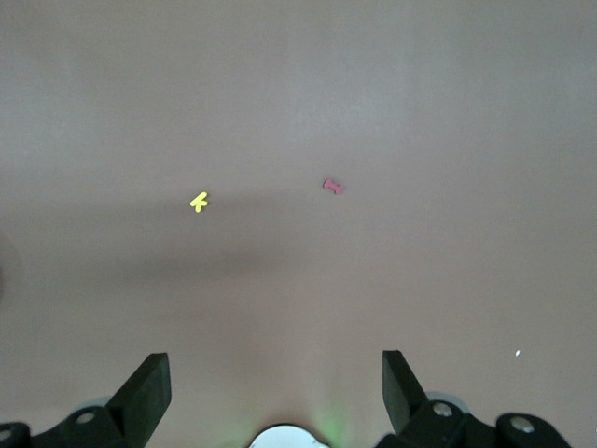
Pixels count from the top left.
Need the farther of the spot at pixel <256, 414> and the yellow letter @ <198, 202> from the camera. The spot at pixel <256, 414>, it's more distant.
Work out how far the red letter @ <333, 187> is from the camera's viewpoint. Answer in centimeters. Looks like 62.7 centimeters.
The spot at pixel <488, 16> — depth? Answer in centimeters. I'd say 57.2 centimeters.
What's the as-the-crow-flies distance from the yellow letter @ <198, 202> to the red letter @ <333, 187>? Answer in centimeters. Around 23.6 centimeters, point to point.
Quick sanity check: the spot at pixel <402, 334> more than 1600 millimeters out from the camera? No
